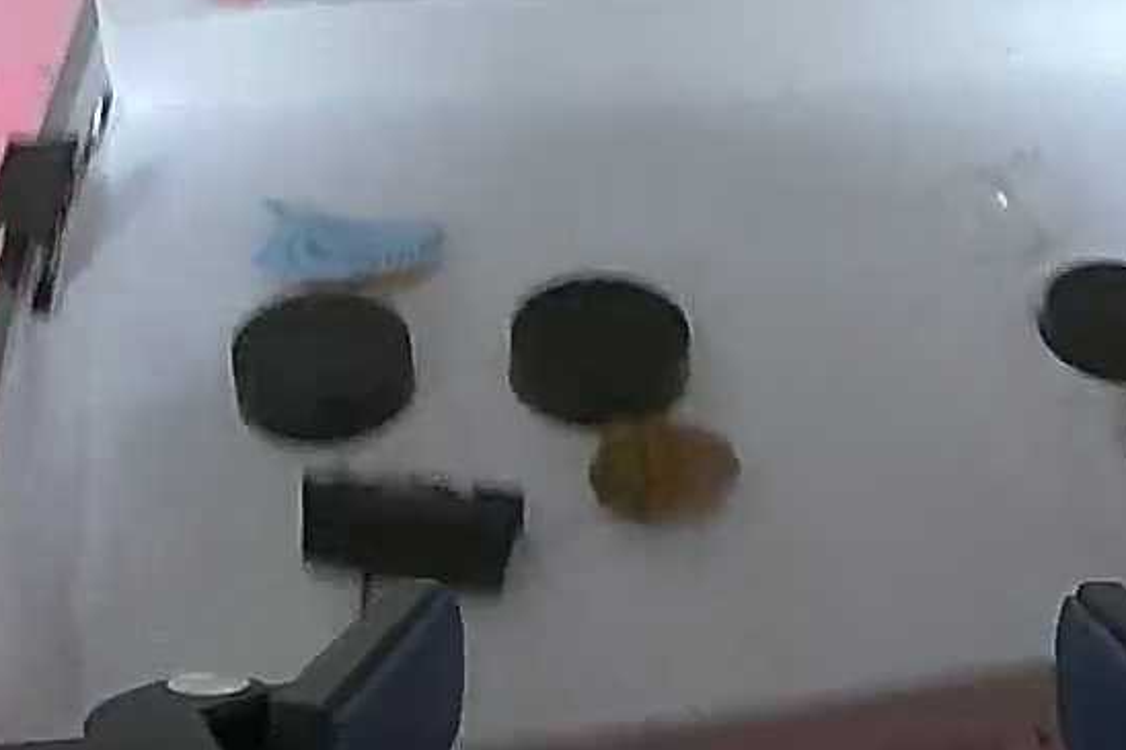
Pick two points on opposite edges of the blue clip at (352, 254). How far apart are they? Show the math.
Actual size ≈ 3.7 cm
Endpoints: (256, 240), (435, 267)
Apparent size = √((435 − 256)² + (267 − 240)²) = 181 px
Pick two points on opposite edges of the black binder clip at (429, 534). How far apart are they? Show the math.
Actual size ≈ 3.6 cm
Endpoints: (301, 518), (519, 546)
Apparent size = √((519 − 301)² + (546 − 518)²) = 220 px
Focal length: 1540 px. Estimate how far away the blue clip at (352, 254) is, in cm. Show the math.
Distance = focal length × actual size ÷ apparent size = 1540 × 3.7 ÷ 181 = 31.5 cm
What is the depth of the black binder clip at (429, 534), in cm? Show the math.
Distance = focal length × actual size ÷ apparent size = 1540 × 3.6 ÷ 220 = 25.2 cm
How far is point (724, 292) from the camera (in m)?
0.314
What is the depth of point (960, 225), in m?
0.341
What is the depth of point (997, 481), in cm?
27.6
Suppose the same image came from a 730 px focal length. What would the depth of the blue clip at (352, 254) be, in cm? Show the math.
Distance = focal length × actual size ÷ apparent size = 730 × 3.7 ÷ 181 = 14.9 cm
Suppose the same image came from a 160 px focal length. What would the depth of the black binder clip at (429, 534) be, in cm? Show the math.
Distance = focal length × actual size ÷ apparent size = 160 × 3.6 ÷ 220 = 2.6 cm
